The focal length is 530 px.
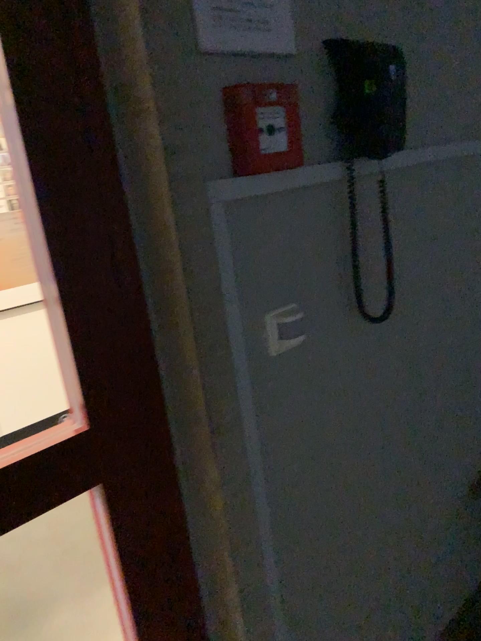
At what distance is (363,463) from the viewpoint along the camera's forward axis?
4.02 feet

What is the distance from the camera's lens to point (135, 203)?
31.3 inches

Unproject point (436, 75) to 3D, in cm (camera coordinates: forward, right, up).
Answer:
(131, 48, 59)

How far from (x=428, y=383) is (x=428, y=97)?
721mm

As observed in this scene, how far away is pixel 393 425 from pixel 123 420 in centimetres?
75

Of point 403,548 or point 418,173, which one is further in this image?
point 403,548

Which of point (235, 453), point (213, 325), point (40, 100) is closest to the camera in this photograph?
point (40, 100)

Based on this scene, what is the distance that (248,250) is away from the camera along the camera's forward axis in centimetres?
91

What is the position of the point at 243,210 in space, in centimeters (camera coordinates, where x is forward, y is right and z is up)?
(90, 1, 17)

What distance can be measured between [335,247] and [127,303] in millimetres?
462

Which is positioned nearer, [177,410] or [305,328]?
[177,410]

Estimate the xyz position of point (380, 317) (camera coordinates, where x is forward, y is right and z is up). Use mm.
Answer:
(1209, 321, -10)

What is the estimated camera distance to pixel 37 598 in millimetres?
2006

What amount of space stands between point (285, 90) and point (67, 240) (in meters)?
0.45

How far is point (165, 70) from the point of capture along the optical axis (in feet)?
2.38

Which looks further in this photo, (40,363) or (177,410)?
(40,363)

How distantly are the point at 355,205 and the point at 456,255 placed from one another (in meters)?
0.45

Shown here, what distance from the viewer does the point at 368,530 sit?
1.27 metres

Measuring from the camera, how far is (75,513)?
8.12 feet

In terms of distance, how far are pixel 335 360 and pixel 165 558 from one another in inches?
19.6

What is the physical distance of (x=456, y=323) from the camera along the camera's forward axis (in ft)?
4.75

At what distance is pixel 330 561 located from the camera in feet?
3.83

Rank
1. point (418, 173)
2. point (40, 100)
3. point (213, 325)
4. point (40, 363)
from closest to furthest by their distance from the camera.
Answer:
1. point (40, 100)
2. point (213, 325)
3. point (418, 173)
4. point (40, 363)
